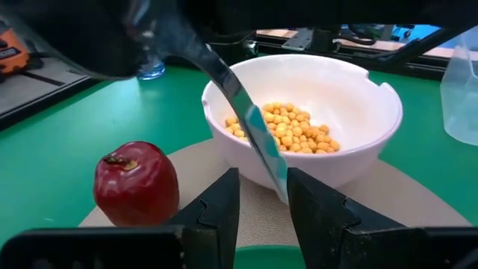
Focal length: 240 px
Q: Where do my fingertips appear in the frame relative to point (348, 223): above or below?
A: Above.
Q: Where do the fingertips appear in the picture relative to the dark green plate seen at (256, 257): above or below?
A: Above.
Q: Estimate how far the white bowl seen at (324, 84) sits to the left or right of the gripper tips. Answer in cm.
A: Right 9.1 centimetres.
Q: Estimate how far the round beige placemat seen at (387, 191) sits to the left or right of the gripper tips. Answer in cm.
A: Right 14.3 centimetres.
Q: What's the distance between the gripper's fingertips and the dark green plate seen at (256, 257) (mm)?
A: Roughly 92 millimetres.
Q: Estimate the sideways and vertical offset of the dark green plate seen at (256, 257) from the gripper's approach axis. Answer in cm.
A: Right 0.1 centimetres, down 8.4 centimetres.
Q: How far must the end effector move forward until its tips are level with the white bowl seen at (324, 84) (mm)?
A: Roughly 205 millimetres.
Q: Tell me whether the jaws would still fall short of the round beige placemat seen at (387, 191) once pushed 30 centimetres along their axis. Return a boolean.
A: False
